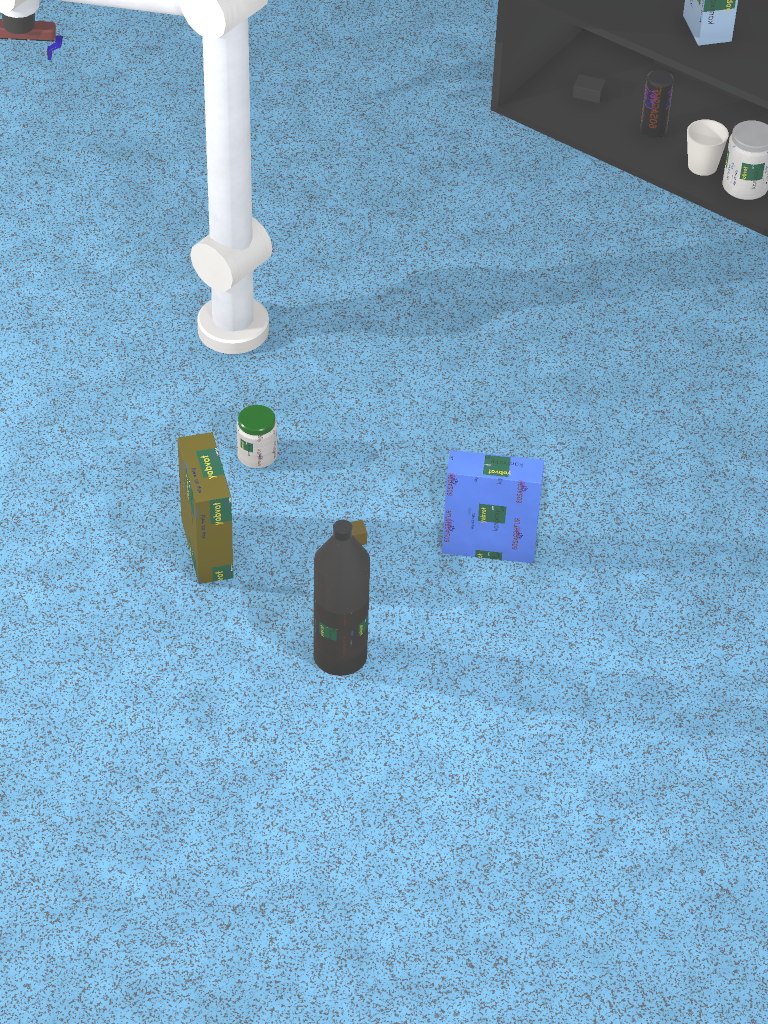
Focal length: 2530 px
<question>The box seen at (492, 506) from the bottle seen at (341, 603), distance?</question>
<answer>~36 cm.</answer>
<question>So how far away from us is the box seen at (492, 506) in this picture?</question>
<answer>~417 cm.</answer>
<question>is the camera less than 200 cm away from the point at (522, 557)</question>
<answer>Nope.</answer>
<question>At what distance from the camera does the jar seen at (256, 436) appear?</question>
<answer>~434 cm.</answer>
<question>Can you tell how far the bottle seen at (341, 603) is from the camera?</question>
<answer>~396 cm.</answer>
